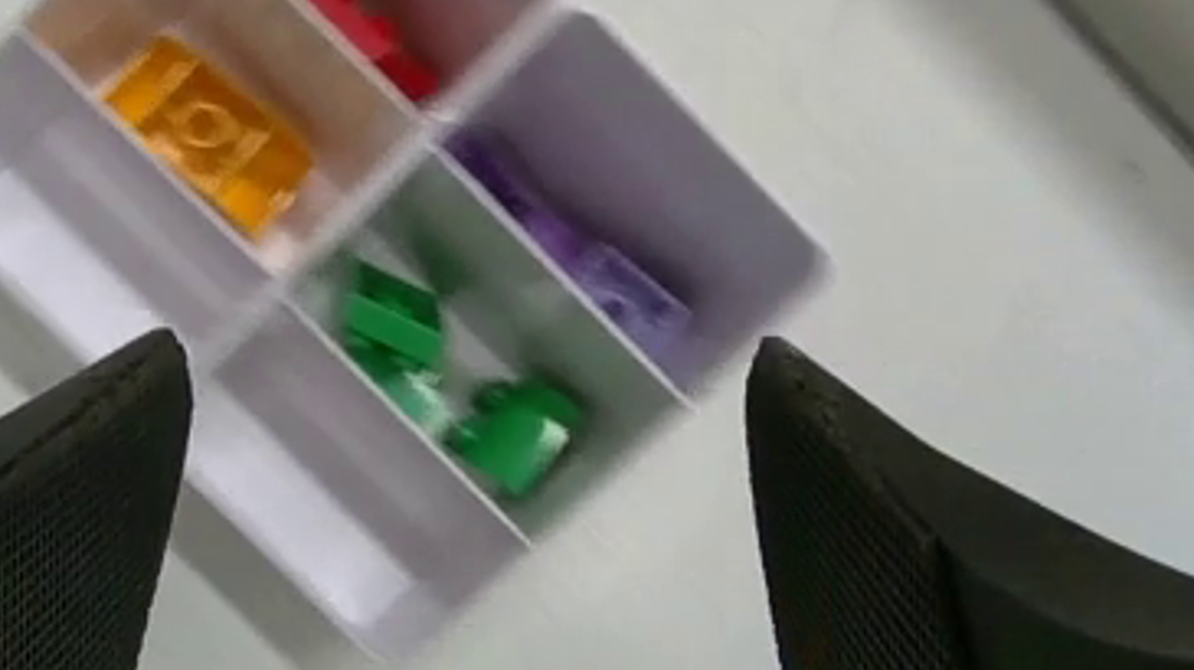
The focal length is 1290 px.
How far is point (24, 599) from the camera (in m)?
0.10
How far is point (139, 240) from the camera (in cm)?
40.9
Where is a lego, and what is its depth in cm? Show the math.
Pixel: (237, 155)
Endpoints: (134, 59), (289, 200)
Apparent size = √((289 - 134)² + (200 - 59)²) = 210 px
Actual size ≈ 6.4 cm
Distance = focal length × actual size / apparent size = 1290 × 6.4 / 210 = 39.3 cm
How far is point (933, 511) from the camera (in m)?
0.09
